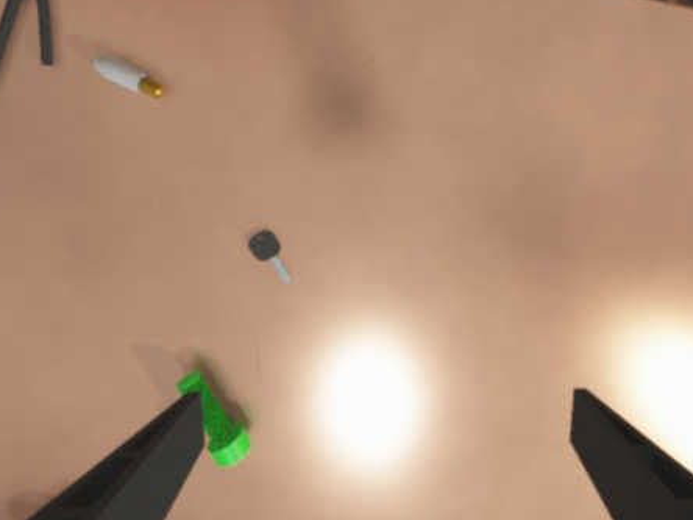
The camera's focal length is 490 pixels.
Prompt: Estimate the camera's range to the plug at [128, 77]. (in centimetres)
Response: approx. 33.2 centimetres

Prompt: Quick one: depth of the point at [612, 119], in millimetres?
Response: approx. 351 millimetres

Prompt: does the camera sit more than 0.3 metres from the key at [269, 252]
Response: yes

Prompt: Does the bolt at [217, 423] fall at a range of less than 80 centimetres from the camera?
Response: yes

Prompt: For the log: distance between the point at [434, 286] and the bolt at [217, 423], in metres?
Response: approx. 0.205 metres

